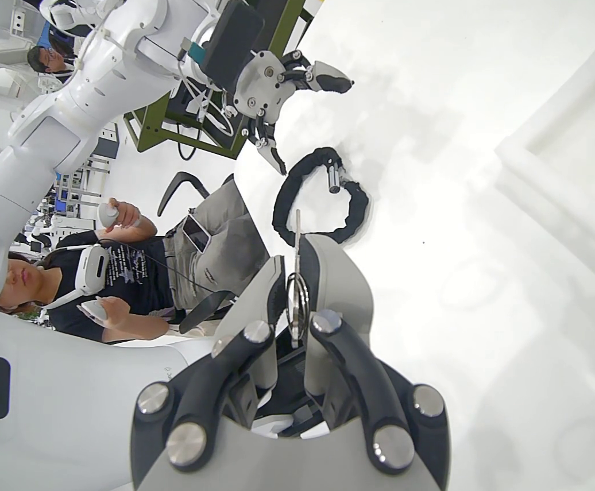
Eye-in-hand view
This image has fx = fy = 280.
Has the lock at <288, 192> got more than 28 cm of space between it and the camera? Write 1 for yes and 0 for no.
1
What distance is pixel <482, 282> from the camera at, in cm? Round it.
Approx. 31 cm.
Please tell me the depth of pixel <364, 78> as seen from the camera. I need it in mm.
Approx. 463 mm.
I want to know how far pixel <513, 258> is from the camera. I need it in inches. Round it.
Approx. 11 in.
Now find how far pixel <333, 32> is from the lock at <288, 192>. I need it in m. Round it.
Approx. 0.32 m.
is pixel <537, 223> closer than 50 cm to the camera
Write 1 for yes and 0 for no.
1
